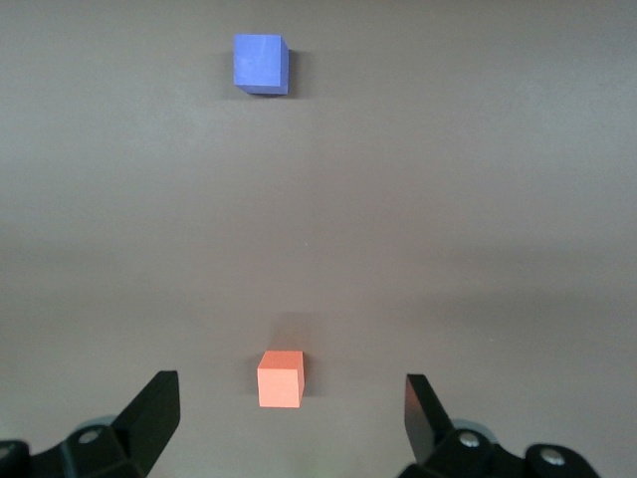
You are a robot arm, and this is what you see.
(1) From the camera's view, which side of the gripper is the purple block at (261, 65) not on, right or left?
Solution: Right.
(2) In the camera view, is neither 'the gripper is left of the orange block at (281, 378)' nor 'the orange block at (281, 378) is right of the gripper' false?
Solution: No.
